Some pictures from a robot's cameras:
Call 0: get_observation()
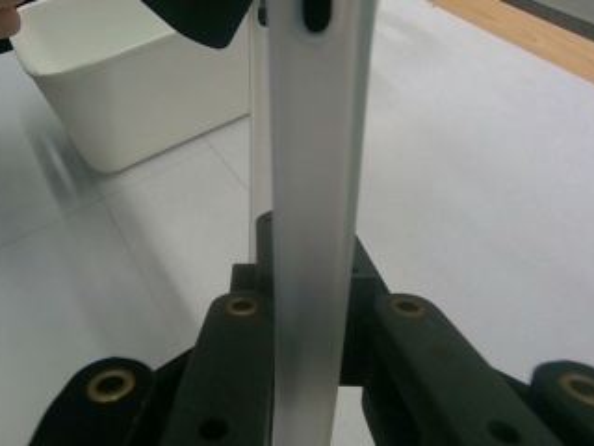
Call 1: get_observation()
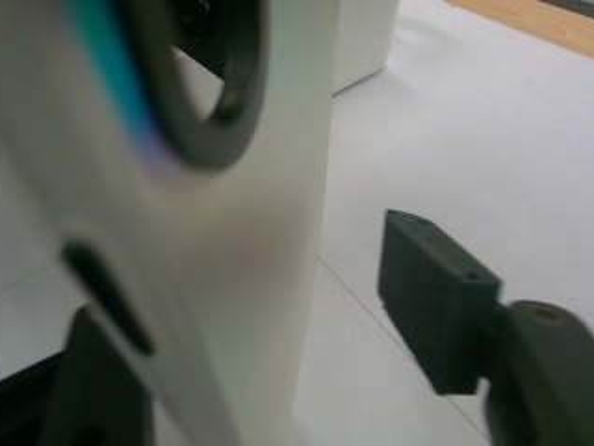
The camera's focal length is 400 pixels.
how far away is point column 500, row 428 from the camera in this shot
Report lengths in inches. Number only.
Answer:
2.8
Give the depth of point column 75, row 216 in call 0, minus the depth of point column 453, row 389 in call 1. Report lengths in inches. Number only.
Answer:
7.7
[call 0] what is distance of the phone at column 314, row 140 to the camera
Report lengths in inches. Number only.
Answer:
2.4
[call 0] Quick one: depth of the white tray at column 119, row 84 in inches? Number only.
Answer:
9.5
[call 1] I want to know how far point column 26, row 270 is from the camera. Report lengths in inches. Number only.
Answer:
10.3
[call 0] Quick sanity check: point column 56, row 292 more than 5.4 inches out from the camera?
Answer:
yep
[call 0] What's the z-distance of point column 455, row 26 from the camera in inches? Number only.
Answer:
16.5
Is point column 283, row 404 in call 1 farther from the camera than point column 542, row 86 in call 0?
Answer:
nope
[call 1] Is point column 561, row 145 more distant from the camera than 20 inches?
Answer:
nope
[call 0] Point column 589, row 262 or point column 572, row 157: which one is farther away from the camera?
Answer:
point column 572, row 157
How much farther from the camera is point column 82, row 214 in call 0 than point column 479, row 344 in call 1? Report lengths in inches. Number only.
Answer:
7.8
